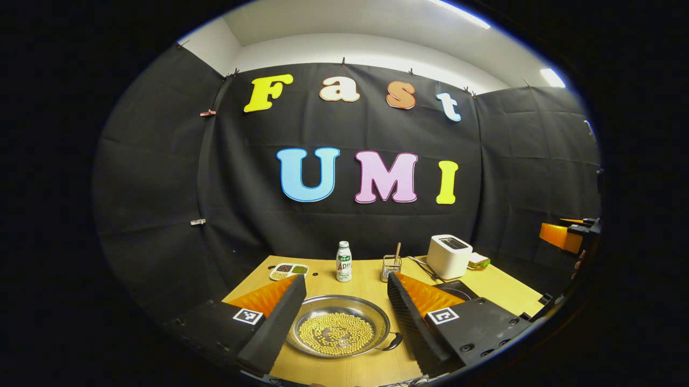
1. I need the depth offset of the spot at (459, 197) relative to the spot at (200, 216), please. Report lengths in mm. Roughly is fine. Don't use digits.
Two hundred seventy-four millimetres.
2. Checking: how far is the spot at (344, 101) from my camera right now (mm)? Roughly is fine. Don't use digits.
Eight hundred eighty-five millimetres.
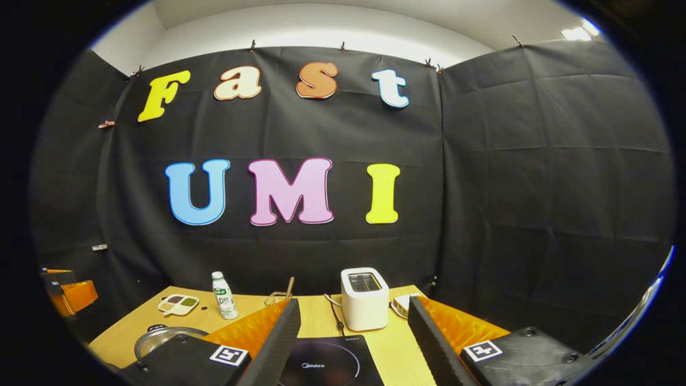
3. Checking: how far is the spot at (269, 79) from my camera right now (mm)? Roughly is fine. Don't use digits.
Nine hundred seven millimetres.
